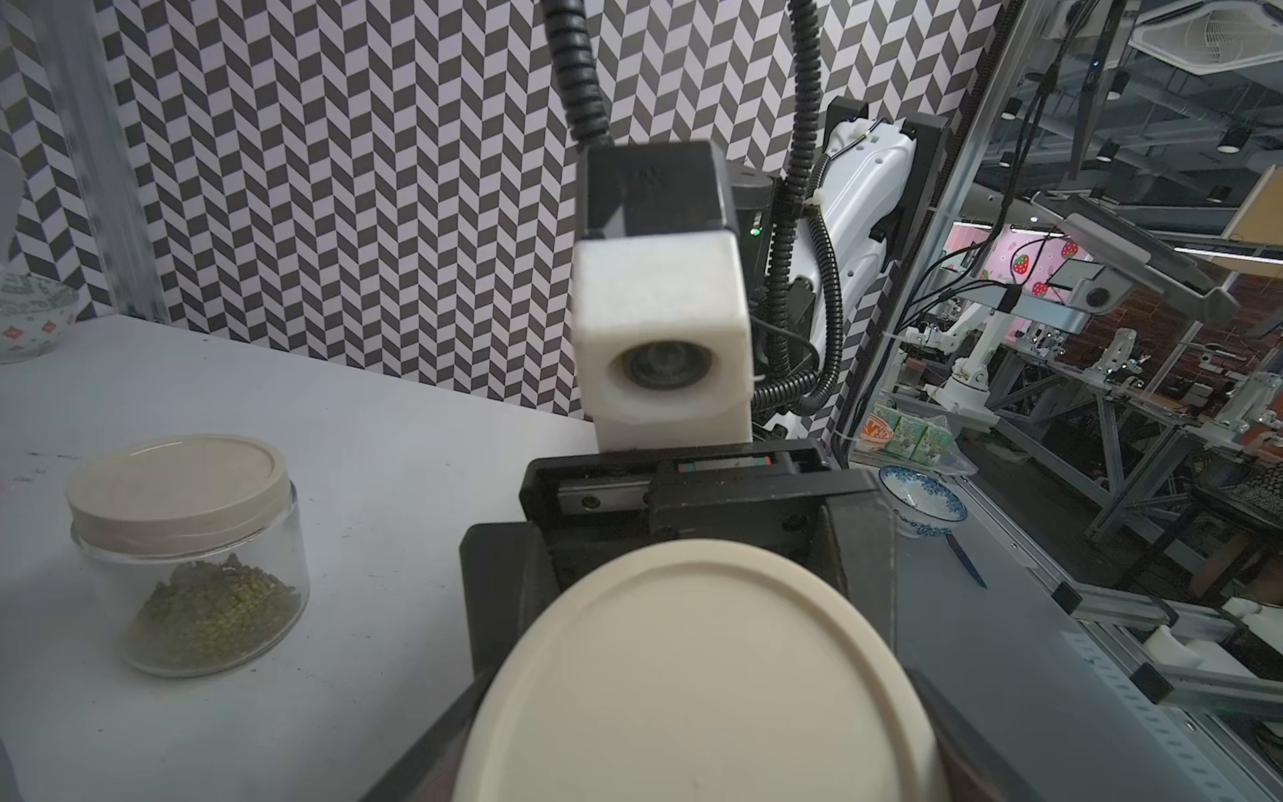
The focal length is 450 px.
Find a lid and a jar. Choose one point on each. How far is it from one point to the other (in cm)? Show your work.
Lid: pixel (701, 678), depth ≈ 7.3 cm
Jar: pixel (184, 508), depth ≈ 21.7 cm
Difference across the image ≈ 24.2 cm
Depth difference = 21.7 − 7.3 = 14.4 cm
Straight-line distance = √(difference across the image² + depth difference²) = √(24.2² + 14.4²) = 28.2 cm
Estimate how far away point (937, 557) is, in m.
0.565
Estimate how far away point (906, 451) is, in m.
0.809
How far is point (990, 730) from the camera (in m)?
0.368
